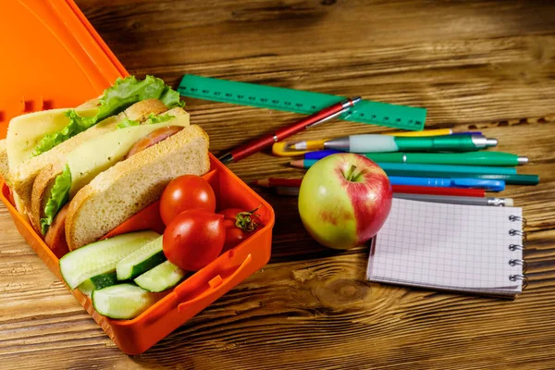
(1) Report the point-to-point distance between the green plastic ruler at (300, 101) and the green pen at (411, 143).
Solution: It comes to 10.9cm.
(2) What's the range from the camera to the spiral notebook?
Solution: About 76.6cm from the camera.
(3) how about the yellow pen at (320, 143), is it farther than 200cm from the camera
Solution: No.
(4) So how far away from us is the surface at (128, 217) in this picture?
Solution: Depth: 73.0cm.
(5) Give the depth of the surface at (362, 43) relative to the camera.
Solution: Looks like 93.2cm.
